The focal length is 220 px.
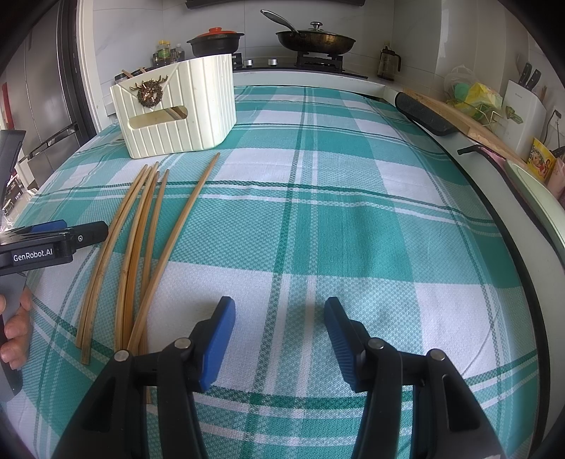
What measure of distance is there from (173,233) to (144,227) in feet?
0.107

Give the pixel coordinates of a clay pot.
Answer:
(215, 41)

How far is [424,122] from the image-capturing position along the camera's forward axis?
306 millimetres

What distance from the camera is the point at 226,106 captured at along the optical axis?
0.825 feet

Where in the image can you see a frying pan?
(314, 39)

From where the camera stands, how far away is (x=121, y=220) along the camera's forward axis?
16.4 cm

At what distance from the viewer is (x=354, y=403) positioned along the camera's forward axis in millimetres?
84

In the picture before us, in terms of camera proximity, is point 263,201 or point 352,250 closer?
point 352,250

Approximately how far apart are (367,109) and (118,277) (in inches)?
21.56

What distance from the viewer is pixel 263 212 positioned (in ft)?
0.568

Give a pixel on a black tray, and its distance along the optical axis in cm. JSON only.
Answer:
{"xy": [424, 113], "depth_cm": 30.3}

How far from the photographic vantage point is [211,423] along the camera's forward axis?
0.078 m

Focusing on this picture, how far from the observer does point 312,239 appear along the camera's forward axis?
0.508 feet

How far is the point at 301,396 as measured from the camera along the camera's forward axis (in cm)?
8.9

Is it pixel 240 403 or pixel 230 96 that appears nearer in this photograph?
pixel 240 403

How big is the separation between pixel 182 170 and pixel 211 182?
54 millimetres

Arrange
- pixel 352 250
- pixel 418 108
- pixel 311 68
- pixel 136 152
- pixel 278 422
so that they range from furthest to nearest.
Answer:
pixel 311 68, pixel 418 108, pixel 136 152, pixel 352 250, pixel 278 422

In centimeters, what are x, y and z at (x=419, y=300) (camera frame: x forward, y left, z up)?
(12.1, -9.5, -3.8)

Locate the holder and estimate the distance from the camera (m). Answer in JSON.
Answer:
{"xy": [177, 106], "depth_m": 0.199}

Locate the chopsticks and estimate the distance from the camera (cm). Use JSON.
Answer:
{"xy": [138, 239], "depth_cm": 15.0}

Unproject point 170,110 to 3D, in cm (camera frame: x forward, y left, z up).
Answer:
(20.1, 13.0, 16.1)

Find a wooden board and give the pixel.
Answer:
[470, 124]

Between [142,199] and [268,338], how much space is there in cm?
17.7
